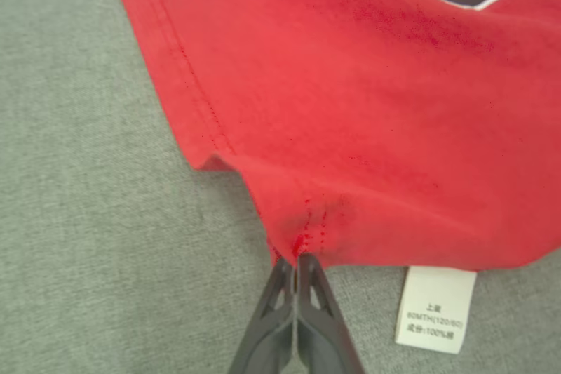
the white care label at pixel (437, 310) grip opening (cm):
2.7
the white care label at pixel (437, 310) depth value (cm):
12.3
